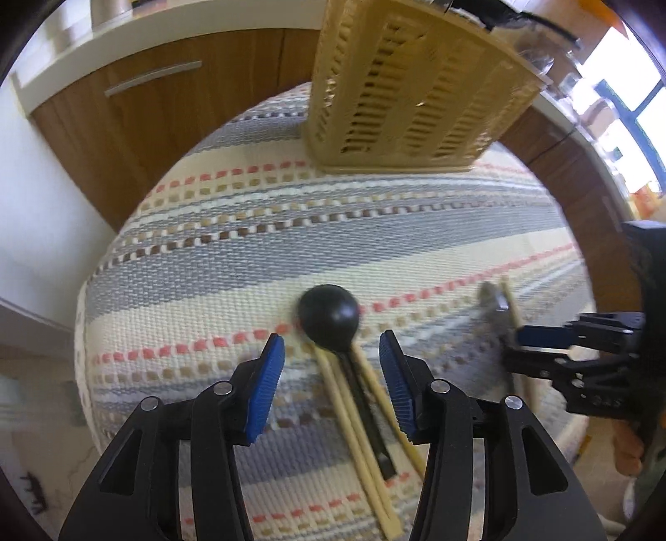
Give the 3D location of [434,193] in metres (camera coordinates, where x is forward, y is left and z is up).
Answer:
(0.212, -0.092, 0.075)

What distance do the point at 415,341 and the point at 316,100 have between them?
189 millimetres

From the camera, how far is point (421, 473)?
132mm

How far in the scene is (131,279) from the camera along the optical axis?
5.32 inches

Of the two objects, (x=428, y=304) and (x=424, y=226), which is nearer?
(x=428, y=304)

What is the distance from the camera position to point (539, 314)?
20.1 centimetres

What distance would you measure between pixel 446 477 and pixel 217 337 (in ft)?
0.450

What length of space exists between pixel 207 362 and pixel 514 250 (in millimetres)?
288

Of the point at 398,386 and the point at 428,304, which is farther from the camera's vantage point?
the point at 428,304

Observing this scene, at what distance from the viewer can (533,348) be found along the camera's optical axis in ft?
0.553

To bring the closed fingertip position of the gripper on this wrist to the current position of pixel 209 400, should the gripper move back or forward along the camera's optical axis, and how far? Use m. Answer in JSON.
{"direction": "back", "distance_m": 0.067}

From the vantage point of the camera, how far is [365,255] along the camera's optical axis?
0.176 metres

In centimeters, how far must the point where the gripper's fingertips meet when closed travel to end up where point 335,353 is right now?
2.2

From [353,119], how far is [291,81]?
22.3 cm

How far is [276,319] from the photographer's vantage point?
150mm

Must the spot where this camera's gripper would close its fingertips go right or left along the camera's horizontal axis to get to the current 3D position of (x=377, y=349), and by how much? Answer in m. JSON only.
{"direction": "right", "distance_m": 0.029}

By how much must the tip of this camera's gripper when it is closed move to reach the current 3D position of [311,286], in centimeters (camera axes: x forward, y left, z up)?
(3.1, 1.4, 2.8)

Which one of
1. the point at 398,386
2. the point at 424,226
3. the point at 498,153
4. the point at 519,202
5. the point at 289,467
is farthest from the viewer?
the point at 498,153

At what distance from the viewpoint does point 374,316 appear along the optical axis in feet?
0.537

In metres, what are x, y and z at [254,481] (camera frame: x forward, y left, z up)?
(0.113, 0.048, -0.126)

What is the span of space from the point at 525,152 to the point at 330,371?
826 mm

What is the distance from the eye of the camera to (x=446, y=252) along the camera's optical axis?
19.3 centimetres

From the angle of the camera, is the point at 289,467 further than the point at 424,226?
No

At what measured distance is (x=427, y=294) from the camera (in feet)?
0.580

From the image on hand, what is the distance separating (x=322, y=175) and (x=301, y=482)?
22.0 cm

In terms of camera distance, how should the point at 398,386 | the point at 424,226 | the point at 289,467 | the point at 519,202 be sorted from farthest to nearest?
the point at 519,202 → the point at 424,226 → the point at 289,467 → the point at 398,386

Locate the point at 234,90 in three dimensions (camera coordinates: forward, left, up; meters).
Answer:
(0.263, 0.134, 0.253)
